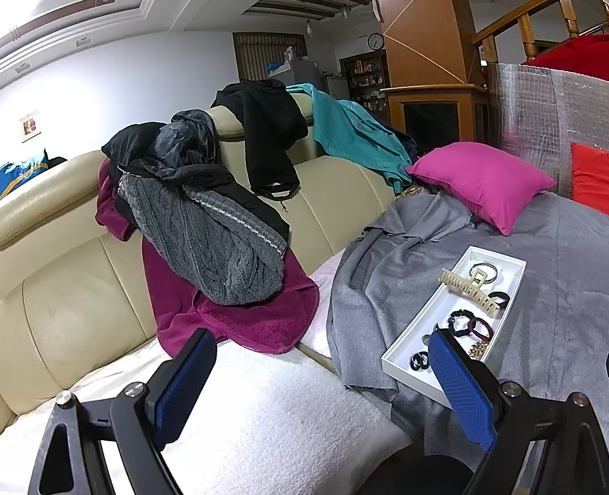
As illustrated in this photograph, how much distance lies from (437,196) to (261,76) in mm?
4382

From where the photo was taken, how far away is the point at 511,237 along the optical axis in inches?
22.98

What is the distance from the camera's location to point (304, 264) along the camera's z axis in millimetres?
640

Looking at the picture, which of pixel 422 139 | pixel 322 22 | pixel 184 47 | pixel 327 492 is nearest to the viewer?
pixel 327 492

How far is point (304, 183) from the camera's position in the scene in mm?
709

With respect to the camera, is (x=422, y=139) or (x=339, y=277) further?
(x=422, y=139)

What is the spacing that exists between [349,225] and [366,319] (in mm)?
323

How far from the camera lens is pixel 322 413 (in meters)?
0.34

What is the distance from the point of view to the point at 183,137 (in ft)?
1.93

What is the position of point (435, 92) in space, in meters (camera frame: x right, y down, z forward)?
(0.536, -0.657, 0.935)

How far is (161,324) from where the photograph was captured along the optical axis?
51.3cm

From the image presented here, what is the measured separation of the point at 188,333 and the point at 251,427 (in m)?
0.24

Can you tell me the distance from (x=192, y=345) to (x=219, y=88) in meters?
4.54

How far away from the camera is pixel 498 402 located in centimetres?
5.8

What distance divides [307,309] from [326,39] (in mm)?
5906

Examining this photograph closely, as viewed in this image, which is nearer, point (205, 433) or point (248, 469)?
point (248, 469)

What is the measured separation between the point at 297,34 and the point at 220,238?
211.01 inches

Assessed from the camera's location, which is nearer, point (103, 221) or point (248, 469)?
point (248, 469)

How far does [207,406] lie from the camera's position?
0.36 m

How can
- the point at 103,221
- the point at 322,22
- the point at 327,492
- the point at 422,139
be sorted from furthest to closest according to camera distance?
the point at 322,22 > the point at 422,139 > the point at 103,221 > the point at 327,492

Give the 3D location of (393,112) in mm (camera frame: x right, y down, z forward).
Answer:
(406, -637, 1140)

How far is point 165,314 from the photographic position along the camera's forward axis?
53.6cm

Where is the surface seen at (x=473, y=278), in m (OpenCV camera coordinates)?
(0.302, 0.055, 0.429)
